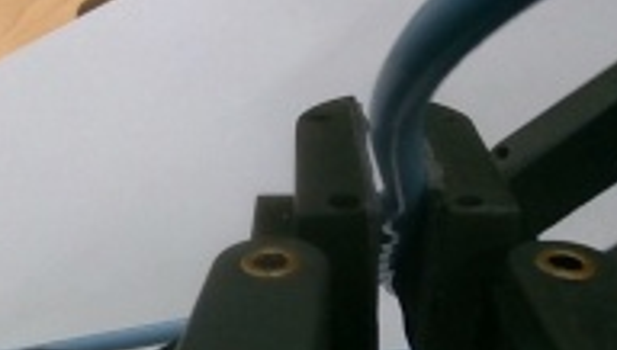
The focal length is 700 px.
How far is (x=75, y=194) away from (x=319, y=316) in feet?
0.906

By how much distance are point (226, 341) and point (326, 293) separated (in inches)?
0.54

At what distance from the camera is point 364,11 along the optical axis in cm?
42.6

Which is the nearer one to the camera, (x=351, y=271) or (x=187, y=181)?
(x=351, y=271)

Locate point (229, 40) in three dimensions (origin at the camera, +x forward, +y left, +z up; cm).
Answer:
(40.4, 4.4, 7.6)

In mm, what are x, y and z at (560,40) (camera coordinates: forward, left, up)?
(415, -151, 80)

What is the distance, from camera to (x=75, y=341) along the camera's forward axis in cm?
27.0

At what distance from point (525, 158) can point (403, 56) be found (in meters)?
0.071

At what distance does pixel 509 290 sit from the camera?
0.250 feet

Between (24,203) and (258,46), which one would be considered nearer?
(24,203)

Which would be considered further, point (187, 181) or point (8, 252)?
point (187, 181)

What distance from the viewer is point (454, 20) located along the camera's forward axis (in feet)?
0.221

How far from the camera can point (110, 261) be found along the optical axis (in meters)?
0.300

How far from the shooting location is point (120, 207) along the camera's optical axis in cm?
32.0

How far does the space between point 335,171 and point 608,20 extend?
0.393 m

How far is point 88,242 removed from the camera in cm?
30.7

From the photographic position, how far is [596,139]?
133 millimetres
